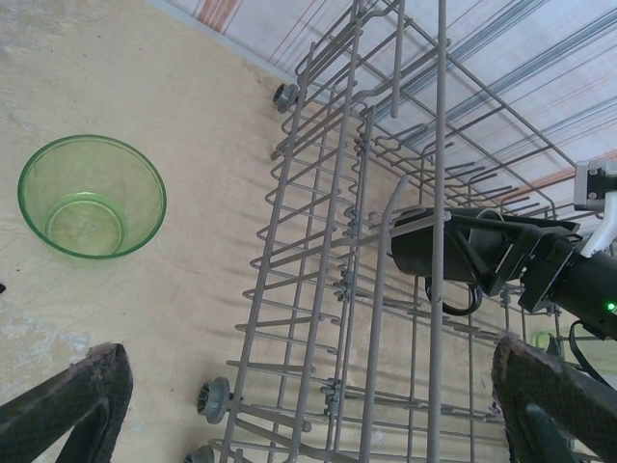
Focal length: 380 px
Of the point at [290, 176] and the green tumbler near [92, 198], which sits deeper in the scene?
point at [290, 176]
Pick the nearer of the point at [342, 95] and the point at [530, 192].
point at [342, 95]
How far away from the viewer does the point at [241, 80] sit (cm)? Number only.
44.3
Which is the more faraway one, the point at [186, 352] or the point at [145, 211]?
point at [186, 352]
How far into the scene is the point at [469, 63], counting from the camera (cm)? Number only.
47.2
